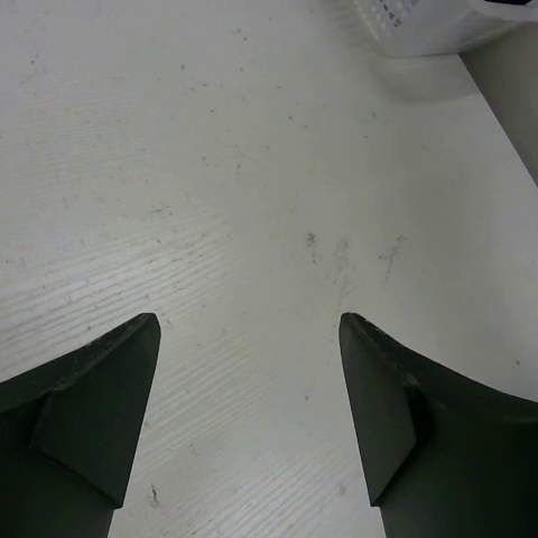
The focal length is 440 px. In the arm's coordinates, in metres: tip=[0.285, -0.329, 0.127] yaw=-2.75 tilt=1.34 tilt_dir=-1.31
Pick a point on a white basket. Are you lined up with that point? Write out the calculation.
White basket: pixel (407, 27)
Where the gripper would land if it went straight down: (151, 379)
Offset right in the image ≈ 0.205 m
Offset up in the image ≈ 0.359 m
Image right, in the arm's axes = (cos(yaw), sin(yaw)) = (cos(-2.75), sin(-2.75)) = (-0.924, -0.382)
Image up, in the arm's axes = (-sin(yaw), cos(yaw)) = (0.382, -0.924)
Move = offset right * image right + offset up * image up = 0.205 * (-0.924, -0.382) + 0.359 * (0.382, -0.924) = (-0.052, -0.410) m
Target = tip + move = (0.285, -0.329) + (-0.052, -0.410) = (0.233, -0.739) m
Length of the move = sqrt((-0.052)^2 + (-0.410)^2) = 0.413 m
Lined up (within 0.02 m)? 0.413 >= 0.02, so no
